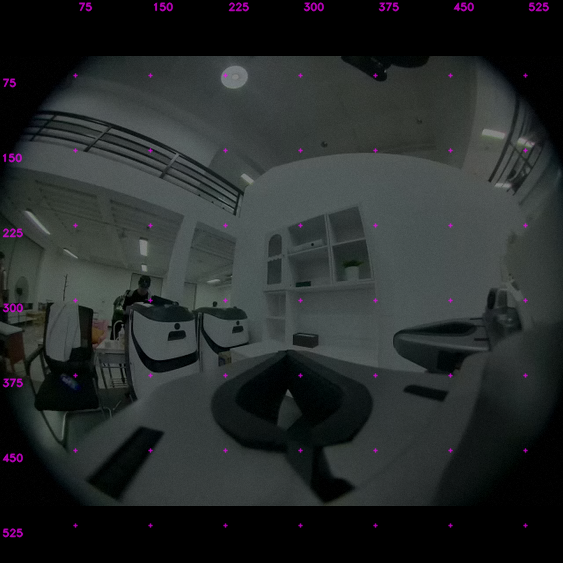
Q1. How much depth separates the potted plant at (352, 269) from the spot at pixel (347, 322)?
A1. about 169 millimeters

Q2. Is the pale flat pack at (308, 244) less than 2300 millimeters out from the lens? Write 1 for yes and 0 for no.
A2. 1

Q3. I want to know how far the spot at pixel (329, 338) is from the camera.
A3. about 1071 millimeters

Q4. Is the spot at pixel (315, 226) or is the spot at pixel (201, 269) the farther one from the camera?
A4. the spot at pixel (201, 269)

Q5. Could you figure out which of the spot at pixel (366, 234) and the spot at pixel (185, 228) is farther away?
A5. the spot at pixel (185, 228)

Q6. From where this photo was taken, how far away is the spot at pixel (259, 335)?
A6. about 1555 millimeters

